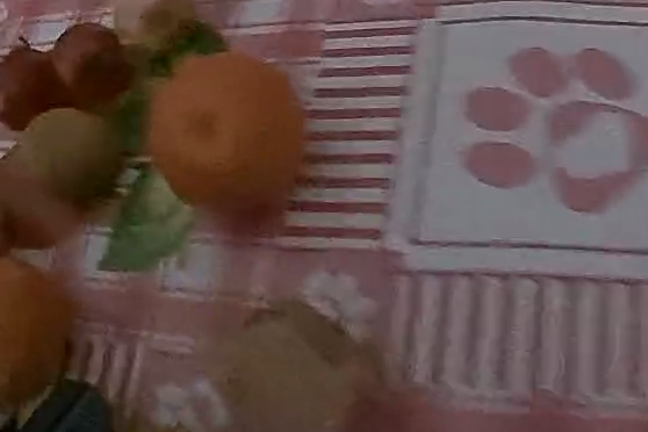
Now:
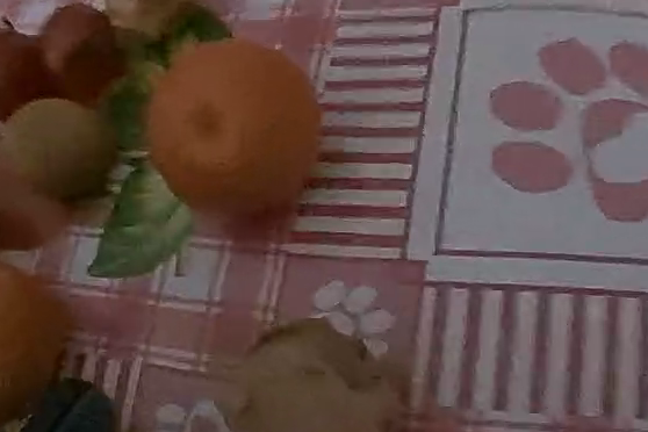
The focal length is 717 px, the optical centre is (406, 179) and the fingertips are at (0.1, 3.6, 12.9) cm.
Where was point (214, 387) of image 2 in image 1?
[210, 368]
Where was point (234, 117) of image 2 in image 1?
[228, 122]
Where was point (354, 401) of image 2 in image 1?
[335, 379]
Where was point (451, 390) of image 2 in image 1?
[424, 368]
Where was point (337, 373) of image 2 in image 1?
[320, 355]
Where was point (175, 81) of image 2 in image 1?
[175, 90]
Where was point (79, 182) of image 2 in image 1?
[88, 186]
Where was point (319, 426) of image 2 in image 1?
[305, 405]
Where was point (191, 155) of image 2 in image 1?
[189, 157]
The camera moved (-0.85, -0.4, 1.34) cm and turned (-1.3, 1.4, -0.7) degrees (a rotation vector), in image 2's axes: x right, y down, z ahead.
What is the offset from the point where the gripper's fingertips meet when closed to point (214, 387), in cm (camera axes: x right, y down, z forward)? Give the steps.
Match in image 1: (210, 368)
Lens distortion: large, but it has little effect on this depth
Corrected for the turn = (210, 368) rotated by (1.3, -1.4, 0.7) degrees = (190, 349)
Disparity in y = 349 − 387 = -38 px
Pixels from centre = 349 − 179 = 170 px
Depth = (focal length × move down − pixels from centre × move ahead) / disparity = (717 × (-0.4) − 170 × 1.34) / (-38) = (-286.8 − 227.8) / (-38) = -514.6 / (-38) = 13.5 cm
Right of the camera ≈ -3.9 cm
Down from the camera ≈ 4.2 cm
From the fingertips = (right, down, depth) − fingertips = (-3.9, 4.2, 13.5) − (0.1, 3.6, 12.9) = (-4.0, 0.6, 0.6) cm
Between the fingers? maybe
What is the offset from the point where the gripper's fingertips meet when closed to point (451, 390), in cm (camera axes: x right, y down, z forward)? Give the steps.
Match in image 1: (424, 368)
Lens distortion: small
Corrected for the turn = (424, 368) rotated by (1.3, -1.4, 0.7) degrees = (404, 351)
Disparity in x = 404 − 451 = -47 px
Pixels from centre = 404 − 406 = -2 px
Depth = (focal length × move right − pixels from centre × move ahead) / disparity = (717 × (-0.85) − (-2) × 1.34) / (-47) = (-609.45 − (-2.68)) / (-47) = -606.77 / (-47) = 12.9 cm
Right of the camera = (x − centre x) × depth / focal length = (451 − 406) × 12.9 / 717 = 0.8 cm
Down from the camera = (y − centre y) × depth / focal length = (390 − 179) × 12.9 / 717 = 3.8 cm
From the fingertips = (right, down, depth) − fingertips = (0.8, 3.8, 12.9) − (0.1, 3.6, 12.9) = (0.7, 0.2, 0.0) cm
Between the fingers? yes
